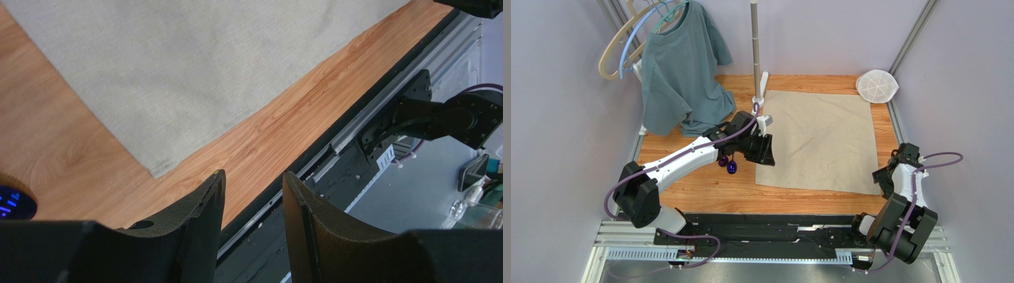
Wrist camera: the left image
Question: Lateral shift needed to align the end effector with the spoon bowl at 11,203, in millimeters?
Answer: Looks like 189 millimeters left.

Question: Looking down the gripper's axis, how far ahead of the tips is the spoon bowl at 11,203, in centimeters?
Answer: Estimated 0.8 centimeters.

